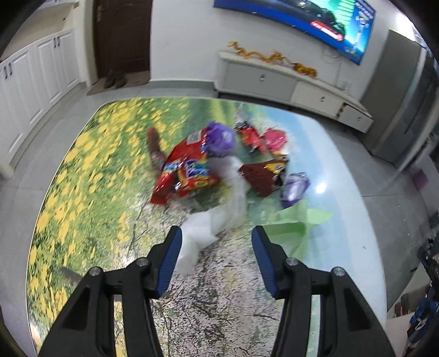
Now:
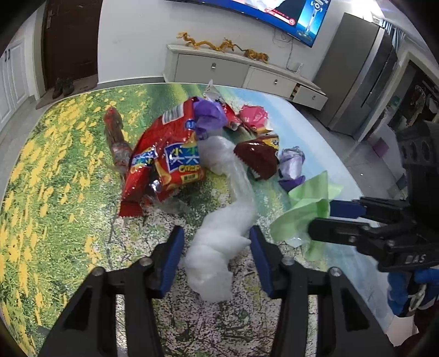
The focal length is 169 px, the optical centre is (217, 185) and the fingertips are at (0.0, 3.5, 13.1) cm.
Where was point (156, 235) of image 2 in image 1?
[170, 221]
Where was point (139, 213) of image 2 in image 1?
[163, 204]
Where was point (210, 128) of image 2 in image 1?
[219, 151]
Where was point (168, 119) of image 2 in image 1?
[191, 141]
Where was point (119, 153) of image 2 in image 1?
[156, 160]
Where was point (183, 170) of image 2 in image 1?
[197, 178]
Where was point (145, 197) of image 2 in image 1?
[170, 194]
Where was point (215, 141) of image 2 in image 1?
[227, 160]
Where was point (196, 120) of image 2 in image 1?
[209, 144]
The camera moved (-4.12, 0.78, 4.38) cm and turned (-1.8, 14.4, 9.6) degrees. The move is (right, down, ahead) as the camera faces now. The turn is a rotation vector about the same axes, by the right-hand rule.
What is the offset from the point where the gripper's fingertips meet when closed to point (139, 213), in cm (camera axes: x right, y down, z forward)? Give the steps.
Match in image 1: (163, 204)
Lens distortion: too large to triangulate
Depth by eye ≈ 11.7 cm
Right of the camera ≈ -5.9 cm
Down from the camera ≈ 2.2 cm
From the fingertips = (right, down, depth) − fingertips = (-5.9, 2.2, 11.7) − (0.0, 3.5, 13.1) = (-5.9, -1.3, -1.4) cm
Between the fingers? no
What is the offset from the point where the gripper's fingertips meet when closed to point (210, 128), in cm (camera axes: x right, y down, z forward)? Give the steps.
Match in image 1: (219, 151)
Lens distortion: small
With the camera's turn undone = (219, 151) rotated by (1.8, -14.4, -9.6) degrees = (169, 148)
Parallax in x = 169 − 210 = -41 px
Pixels from centre = 169 − 217 = -48 px
Depth = (focal length × move right − pixels from centre × move ahead) ÷ parallax = (169 × (-4.12) − (-48) × 4.38) ÷ (-41) = (-696.28 − (-210.24)) ÷ (-41) = -486.04 ÷ (-41) = 11.9 cm
Right of the camera = (x − centre x) × depth ÷ focal length = (210 − 217) × 11.9 ÷ 169 = -0.5 cm
Down from the camera = (y − centre y) × depth ÷ focal length = (128 − 185) × 11.9 ÷ 169 = -4.0 cm
From the fingertips = (right, down, depth) − fingertips = (-0.5, -4.0, 11.9) − (0.0, 3.5, 13.1) = (-0.5, -7.5, -1.2) cm
Between the fingers? no
